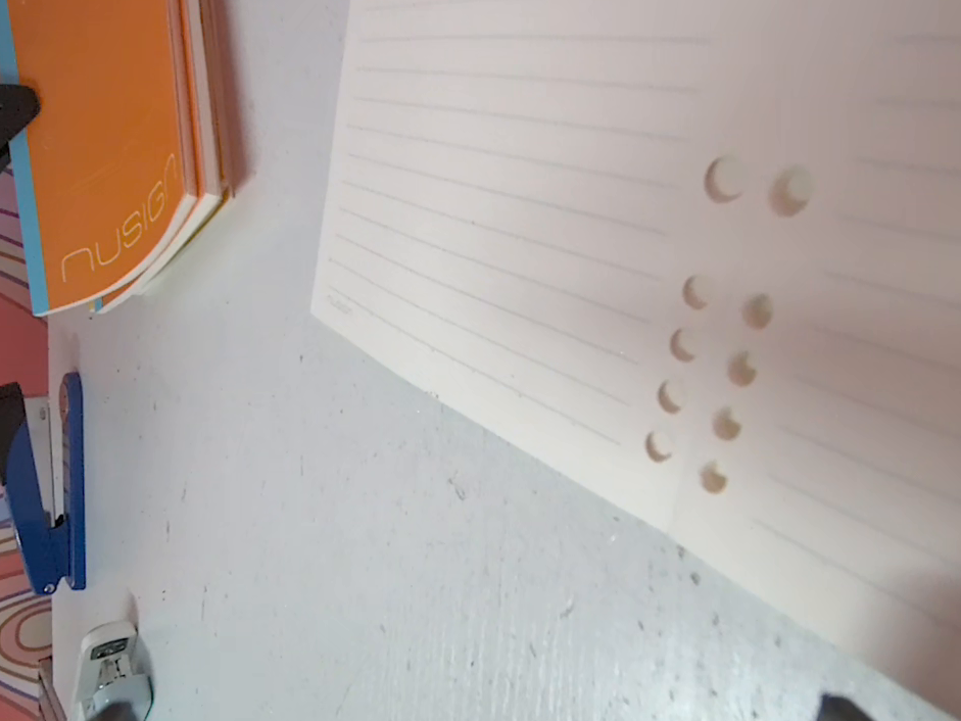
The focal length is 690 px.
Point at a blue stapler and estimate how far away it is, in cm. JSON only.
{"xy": [33, 463], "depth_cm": 49.5}
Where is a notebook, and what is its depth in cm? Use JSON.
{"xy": [912, 156], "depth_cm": 10.2}
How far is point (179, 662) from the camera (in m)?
0.360
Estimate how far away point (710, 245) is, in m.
0.126
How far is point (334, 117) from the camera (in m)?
0.231
